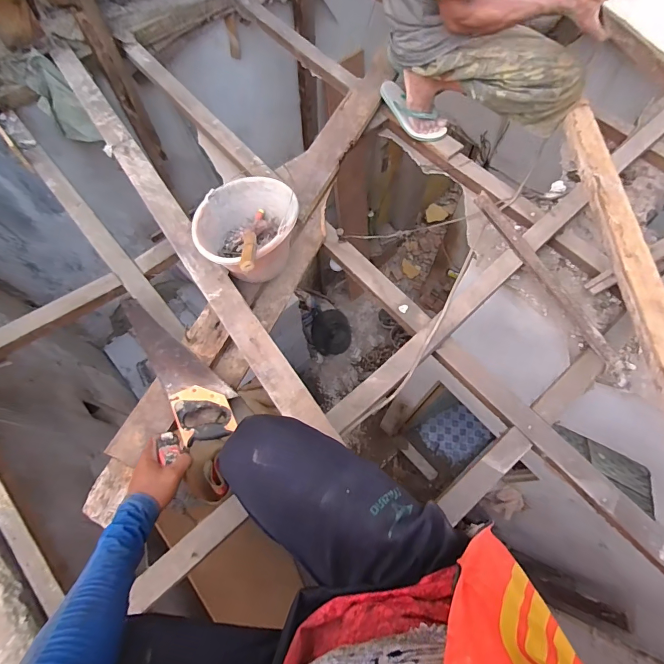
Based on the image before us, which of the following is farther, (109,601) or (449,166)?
(449,166)

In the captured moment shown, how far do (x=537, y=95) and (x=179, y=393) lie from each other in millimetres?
1161

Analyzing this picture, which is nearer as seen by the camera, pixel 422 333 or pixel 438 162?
pixel 422 333

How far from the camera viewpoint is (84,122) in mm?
1456

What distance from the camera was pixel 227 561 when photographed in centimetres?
139.9

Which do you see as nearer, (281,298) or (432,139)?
(281,298)

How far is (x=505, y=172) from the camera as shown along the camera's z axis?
2.436 meters

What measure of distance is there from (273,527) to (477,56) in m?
1.188

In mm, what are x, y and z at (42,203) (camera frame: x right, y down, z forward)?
(-1248, -553, 1687)

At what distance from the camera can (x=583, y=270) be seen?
1099 mm

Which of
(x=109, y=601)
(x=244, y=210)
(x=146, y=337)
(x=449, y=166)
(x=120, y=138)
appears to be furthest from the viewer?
(x=449, y=166)

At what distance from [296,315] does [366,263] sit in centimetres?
184.3

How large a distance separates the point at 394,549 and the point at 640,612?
183.5 cm

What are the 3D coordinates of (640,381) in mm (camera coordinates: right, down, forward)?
(771, 124, 978)

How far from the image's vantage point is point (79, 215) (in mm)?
1164

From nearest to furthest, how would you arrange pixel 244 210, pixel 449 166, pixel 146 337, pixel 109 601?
pixel 109 601
pixel 146 337
pixel 244 210
pixel 449 166

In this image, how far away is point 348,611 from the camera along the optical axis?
477mm

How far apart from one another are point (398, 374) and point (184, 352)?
50.8cm

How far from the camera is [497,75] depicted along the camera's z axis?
1.031 meters

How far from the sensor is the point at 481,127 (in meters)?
2.418

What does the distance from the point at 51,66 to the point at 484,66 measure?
138.0cm

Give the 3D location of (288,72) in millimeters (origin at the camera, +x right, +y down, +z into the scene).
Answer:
(-225, -1346, 2028)

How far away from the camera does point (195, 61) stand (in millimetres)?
1680
